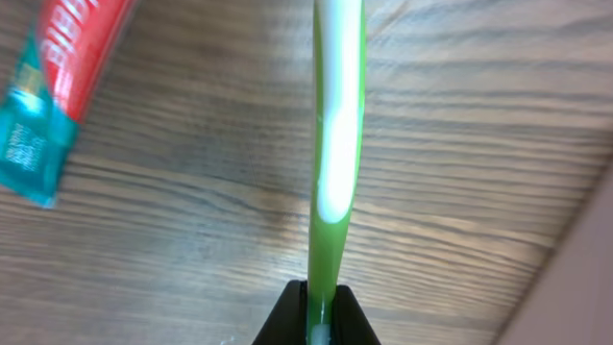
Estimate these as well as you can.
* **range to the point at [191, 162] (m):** 0.17
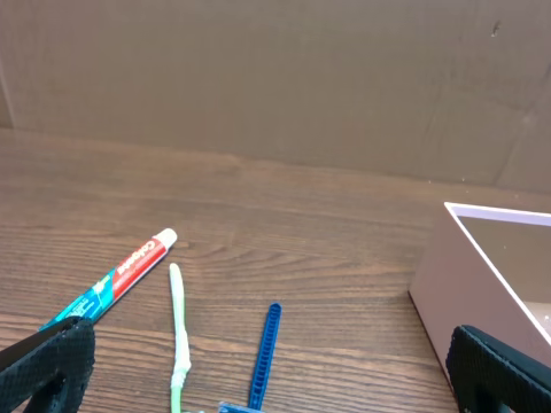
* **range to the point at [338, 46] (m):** 0.53
